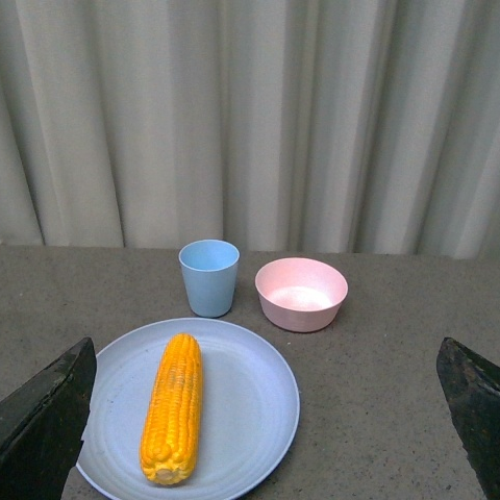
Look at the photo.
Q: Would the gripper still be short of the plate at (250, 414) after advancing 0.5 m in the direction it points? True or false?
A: false
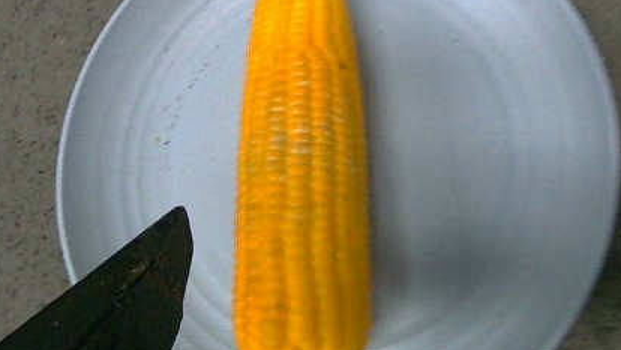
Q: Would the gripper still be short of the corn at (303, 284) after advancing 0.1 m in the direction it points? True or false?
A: false
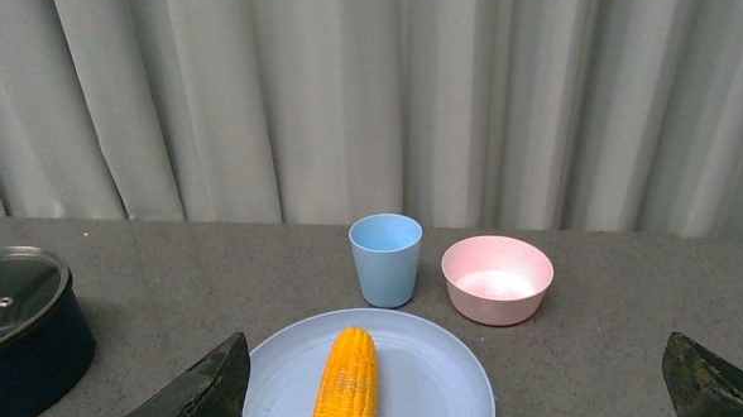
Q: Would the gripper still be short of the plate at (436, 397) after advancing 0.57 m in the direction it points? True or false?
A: false
